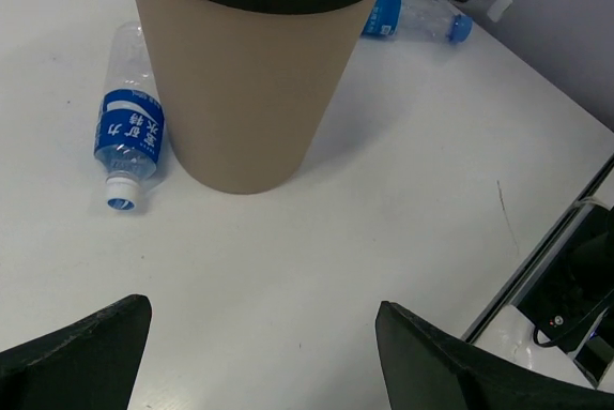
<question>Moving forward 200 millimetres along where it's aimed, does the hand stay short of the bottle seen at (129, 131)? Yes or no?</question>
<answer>yes</answer>
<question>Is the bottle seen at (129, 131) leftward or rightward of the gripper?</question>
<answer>left</answer>
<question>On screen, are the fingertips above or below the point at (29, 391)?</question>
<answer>above</answer>
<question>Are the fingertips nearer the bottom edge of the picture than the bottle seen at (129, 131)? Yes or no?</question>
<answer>yes</answer>
